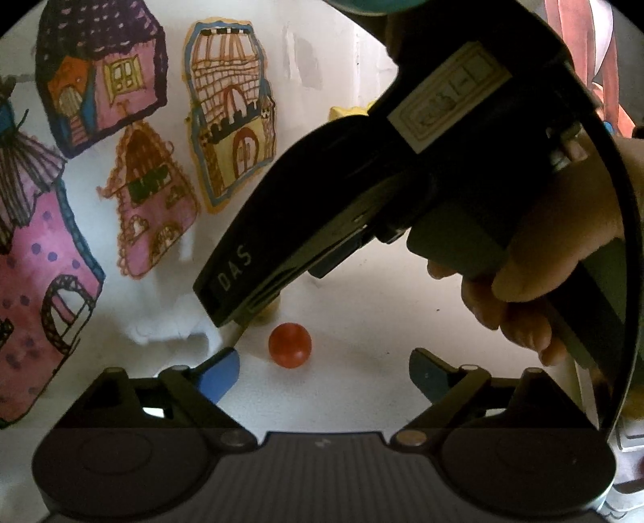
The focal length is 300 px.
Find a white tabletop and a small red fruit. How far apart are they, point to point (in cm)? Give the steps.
White tabletop: pixel (362, 322), depth ≈ 19.3 cm
Small red fruit: pixel (290, 345), depth ≈ 15.7 cm
Gap in the image plane ≈ 4.4 cm
Depth gap = 19.3 - 15.7 = 3.6 cm
Total distance = √(gap in the image plane² + depth gap²) = √(4.4² + 3.6²) = 5.7 cm
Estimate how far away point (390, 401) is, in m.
0.147
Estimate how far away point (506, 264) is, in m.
0.077
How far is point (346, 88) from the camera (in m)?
0.333
